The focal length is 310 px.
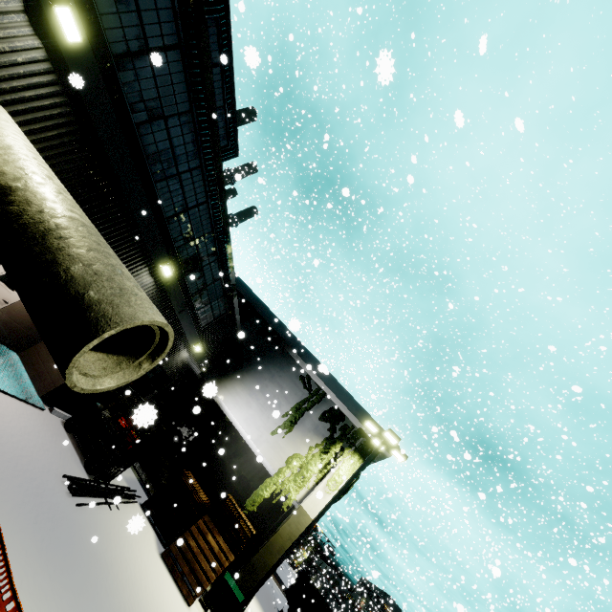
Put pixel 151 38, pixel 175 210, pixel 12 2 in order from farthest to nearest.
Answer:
1. pixel 175 210
2. pixel 151 38
3. pixel 12 2

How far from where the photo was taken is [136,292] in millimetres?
3328

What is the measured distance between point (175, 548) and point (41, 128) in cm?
1347

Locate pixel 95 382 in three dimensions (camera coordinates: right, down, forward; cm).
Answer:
(-225, 81, 327)

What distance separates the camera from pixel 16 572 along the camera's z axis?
5.16 m

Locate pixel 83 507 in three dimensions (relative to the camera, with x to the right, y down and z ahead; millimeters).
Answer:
(-6125, 5545, 8430)

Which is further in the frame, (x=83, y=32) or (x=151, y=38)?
(x=151, y=38)

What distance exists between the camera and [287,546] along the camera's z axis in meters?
14.1

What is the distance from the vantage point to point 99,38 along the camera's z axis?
5.36 meters

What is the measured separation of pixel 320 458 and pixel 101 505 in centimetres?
1030

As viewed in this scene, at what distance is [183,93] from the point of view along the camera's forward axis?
7000 mm

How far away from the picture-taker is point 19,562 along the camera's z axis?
5.34 m

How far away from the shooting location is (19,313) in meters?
9.84

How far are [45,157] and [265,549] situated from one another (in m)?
16.4

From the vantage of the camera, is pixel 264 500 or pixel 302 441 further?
pixel 264 500

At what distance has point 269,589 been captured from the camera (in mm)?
28734

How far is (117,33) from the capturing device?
5.57 metres

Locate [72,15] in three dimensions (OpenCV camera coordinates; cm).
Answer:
(-369, -458, 482)

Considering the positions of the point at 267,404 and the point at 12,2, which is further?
the point at 267,404

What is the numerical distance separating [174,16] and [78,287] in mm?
6210

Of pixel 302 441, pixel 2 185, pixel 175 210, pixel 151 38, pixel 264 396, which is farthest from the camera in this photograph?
pixel 264 396

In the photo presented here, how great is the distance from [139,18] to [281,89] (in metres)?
3.39

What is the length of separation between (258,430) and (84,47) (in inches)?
649
